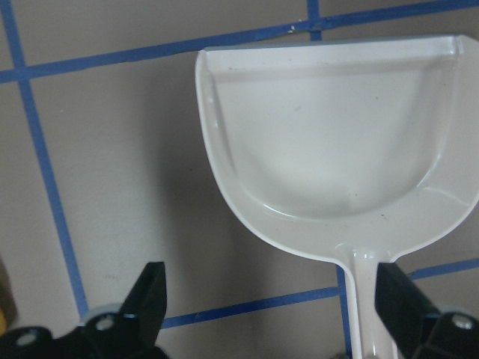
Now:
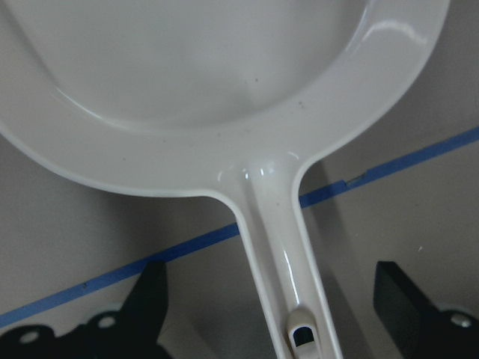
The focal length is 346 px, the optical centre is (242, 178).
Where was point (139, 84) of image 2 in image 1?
[284, 183]
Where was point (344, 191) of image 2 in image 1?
hidden
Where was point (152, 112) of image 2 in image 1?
[287, 201]
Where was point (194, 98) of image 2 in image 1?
[315, 198]
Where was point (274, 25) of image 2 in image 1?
[374, 165]
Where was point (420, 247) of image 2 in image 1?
hidden
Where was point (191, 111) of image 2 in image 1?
[311, 205]
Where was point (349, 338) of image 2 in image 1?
out of view
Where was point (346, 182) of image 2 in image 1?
hidden
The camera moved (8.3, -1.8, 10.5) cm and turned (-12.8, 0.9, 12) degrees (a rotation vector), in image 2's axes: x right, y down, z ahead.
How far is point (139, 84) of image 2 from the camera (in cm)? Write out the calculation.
Match in image 1: (284, 183)
Lens distortion: small
Corrected for the turn = (284, 183) rotated by (12.8, -0.9, -12) degrees = (271, 97)
Parallax in x = 271 - 139 = 132 px
Pixels from centre = 271 - 242 = 29 px
Depth = (focal length × move right - pixels from centre × move ahead) / parallax = (346 × 8.3 - 29 × 10.5) / 132 = (2871.8 - 304.5) / 132 = 2567.3 / 132 = 19.4 cm
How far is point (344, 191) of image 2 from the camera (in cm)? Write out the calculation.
Match in image 1: hidden, so can't triangulate
Depth by eye ≈ 23.4 cm
